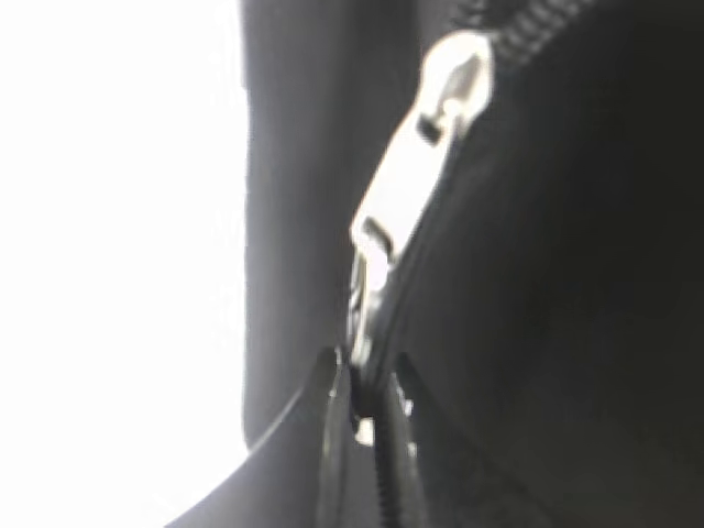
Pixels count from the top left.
Relative to the camera, the point at 411,444 sits at a depth of 0.080 m.
Along the camera's viewing axis, the point at 420,477 is 0.071 m out.
The estimated depth of the point at 405,471 from the camera is 0.074 m.
Relative to the camera, the point at 447,444 sits at a depth of 0.080 m.
In camera coordinates, the point at 263,508 has a depth of 0.064 m.
The point at 515,502 lies at roughly 0.066 m from the camera.
